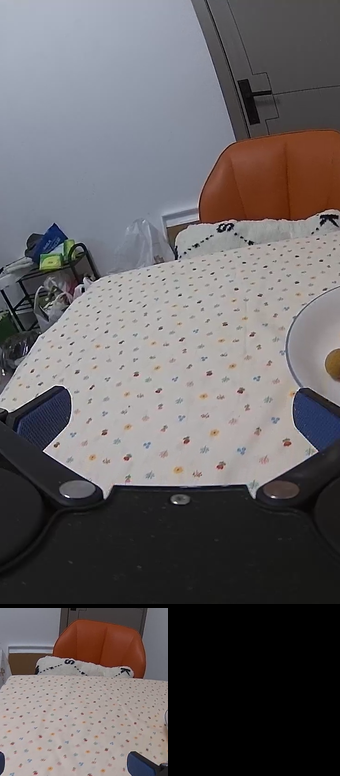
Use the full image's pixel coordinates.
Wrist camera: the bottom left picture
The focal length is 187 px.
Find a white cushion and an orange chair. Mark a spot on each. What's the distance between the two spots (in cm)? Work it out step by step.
White cushion: at (84, 668), depth ≈ 87.4 cm
Orange chair: at (102, 649), depth ≈ 94.6 cm
Difference in the image plane ≈ 16.0 cm
Depth difference = 94.6 − 87.4 = 7.2 cm
Straight-line distance = √(difference in the image plane² + depth difference²) = √(16.0² + 7.2²) = 17.5 cm
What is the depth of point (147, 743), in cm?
36.6
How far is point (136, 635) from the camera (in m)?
0.85
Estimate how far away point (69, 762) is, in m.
0.31
